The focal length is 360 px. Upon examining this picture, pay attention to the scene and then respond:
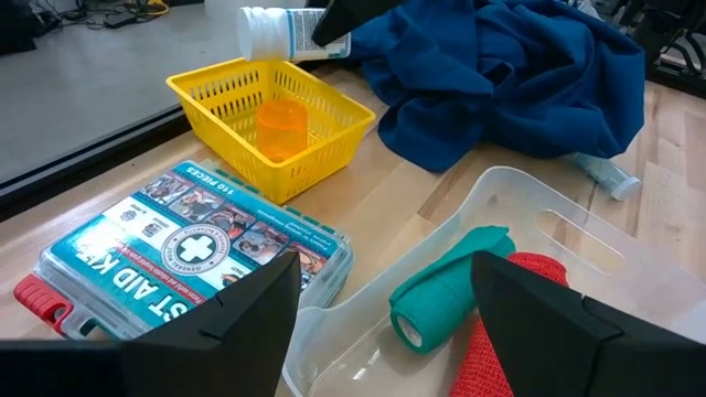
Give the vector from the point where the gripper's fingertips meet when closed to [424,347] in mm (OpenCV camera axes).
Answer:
(29, 64, 94)

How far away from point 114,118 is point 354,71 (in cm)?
153.0

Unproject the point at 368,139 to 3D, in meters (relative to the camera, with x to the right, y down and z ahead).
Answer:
(0.014, -0.067, 0.380)

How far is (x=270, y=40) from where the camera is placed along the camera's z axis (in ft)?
0.878

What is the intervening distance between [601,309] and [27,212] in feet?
1.148

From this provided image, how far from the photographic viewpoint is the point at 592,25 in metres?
0.415

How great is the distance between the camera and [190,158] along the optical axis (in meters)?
0.324

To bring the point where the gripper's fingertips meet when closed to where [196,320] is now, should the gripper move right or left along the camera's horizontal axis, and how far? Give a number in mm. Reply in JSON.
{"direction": "left", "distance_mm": 39}

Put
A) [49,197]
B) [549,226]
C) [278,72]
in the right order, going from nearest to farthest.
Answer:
[49,197]
[549,226]
[278,72]

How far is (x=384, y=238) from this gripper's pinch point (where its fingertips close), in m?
0.179

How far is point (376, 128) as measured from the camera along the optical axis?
1.295 ft

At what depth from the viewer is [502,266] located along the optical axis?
3.61 inches

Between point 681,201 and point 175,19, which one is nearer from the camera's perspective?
point 681,201

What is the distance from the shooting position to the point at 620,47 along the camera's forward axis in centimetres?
39.7

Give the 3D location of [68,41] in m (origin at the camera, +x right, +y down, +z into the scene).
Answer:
(-1.579, -0.889, 1.948)

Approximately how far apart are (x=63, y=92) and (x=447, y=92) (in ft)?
6.521

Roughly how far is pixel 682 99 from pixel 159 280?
0.758 meters

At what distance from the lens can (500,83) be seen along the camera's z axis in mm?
362

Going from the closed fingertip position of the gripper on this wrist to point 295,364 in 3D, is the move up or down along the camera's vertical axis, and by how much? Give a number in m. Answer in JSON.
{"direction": "down", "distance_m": 0.072}

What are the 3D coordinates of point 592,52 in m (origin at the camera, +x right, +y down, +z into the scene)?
(0.256, -0.163, 0.383)

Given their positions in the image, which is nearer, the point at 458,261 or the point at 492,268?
the point at 492,268

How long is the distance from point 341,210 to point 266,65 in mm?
178

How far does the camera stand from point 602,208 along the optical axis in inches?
13.74

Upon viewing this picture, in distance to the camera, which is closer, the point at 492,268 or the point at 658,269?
the point at 492,268

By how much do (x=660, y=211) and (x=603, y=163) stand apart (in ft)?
0.231

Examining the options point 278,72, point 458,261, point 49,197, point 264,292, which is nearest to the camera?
point 264,292

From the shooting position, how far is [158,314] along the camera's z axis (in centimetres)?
17.4
